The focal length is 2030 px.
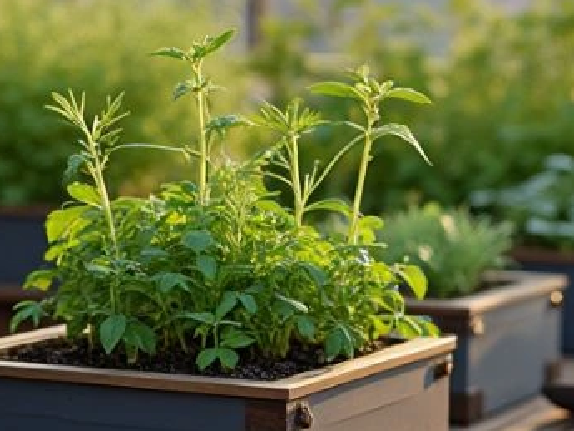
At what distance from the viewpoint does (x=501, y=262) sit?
2.62 meters

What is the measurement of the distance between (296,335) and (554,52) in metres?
1.79

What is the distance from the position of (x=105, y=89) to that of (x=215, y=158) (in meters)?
1.04

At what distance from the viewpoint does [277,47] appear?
12.1 ft

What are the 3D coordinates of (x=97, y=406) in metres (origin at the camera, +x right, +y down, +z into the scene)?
(-0.16, 0.16, 1.75)

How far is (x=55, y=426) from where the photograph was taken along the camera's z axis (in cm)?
177

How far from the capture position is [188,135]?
3.03 m

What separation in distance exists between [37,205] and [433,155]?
696 mm

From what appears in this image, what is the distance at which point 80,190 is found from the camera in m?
1.79

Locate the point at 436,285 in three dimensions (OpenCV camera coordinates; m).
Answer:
(0.18, 0.08, 2.43)

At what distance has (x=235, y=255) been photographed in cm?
179

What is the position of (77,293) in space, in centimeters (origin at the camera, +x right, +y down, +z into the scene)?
(-19, 7, 183)

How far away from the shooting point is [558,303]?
2.62 m

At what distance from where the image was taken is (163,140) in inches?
120

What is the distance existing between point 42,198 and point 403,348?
1319 millimetres

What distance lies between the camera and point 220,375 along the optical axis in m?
1.75

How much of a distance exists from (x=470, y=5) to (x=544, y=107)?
329 millimetres
